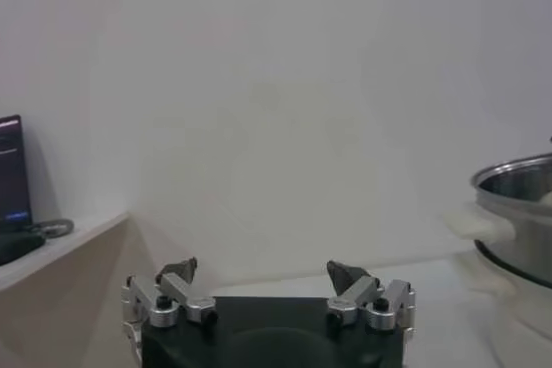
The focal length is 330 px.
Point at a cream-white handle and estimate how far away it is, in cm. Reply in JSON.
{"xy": [472, 222], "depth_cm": 32.6}
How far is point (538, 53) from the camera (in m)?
0.577
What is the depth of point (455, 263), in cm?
37.9
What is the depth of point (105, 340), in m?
0.837
